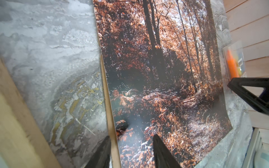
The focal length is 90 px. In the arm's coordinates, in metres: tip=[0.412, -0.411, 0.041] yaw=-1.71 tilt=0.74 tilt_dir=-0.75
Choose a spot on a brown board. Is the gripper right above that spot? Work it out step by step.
Brown board: at (107, 102)
Where the gripper would land: (123, 134)
Offset right in the image ≈ -0.019 m
Offset up in the image ≈ 0.036 m
Image right, in the arm's axes = (cos(yaw), sin(yaw)) = (cos(-1.71), sin(-1.71)) = (-0.139, -0.990)
Image up, in the arm's axes = (-sin(yaw), cos(yaw)) = (0.990, -0.139)
Move = offset right × image right + offset up × image up = -0.019 × (-0.139, -0.990) + 0.036 × (0.990, -0.139) = (0.038, 0.014) m
New position = tip + move = (0.412, -0.411) + (0.038, 0.014) = (0.450, -0.397) m
Length of the move = √(0.038² + 0.014²) = 0.040 m
Lined up (within 0.02 m)? 0.040 ≥ 0.02, so no
